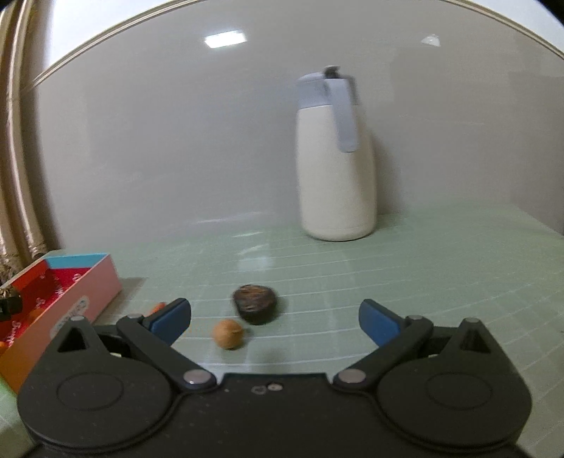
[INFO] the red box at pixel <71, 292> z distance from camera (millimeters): 227
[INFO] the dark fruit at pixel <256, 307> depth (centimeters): 24.2
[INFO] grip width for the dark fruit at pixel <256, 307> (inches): 1.7
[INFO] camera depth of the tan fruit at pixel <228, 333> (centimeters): 21.1
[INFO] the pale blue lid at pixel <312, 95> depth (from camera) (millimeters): 348
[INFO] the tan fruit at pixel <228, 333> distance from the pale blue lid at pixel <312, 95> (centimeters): 33.9
